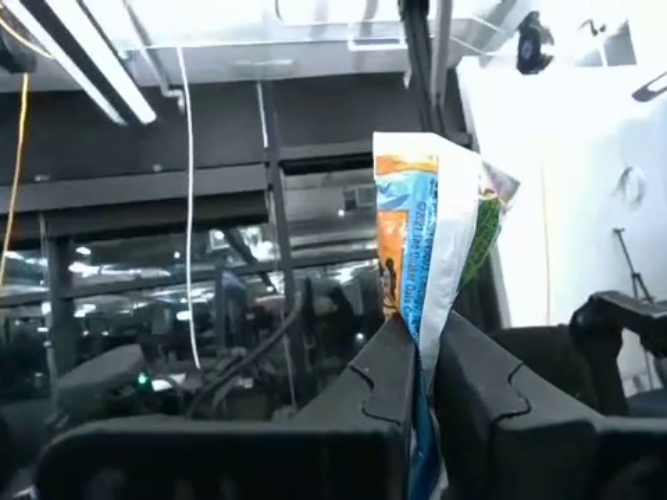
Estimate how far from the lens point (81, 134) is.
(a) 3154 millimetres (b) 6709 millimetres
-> a
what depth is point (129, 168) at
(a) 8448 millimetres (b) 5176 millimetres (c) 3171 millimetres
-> c
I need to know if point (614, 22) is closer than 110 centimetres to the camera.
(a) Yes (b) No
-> b
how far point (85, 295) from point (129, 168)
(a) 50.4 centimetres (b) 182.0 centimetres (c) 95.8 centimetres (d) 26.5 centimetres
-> c
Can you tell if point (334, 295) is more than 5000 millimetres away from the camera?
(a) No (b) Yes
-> a
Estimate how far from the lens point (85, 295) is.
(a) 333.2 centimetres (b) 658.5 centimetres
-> a
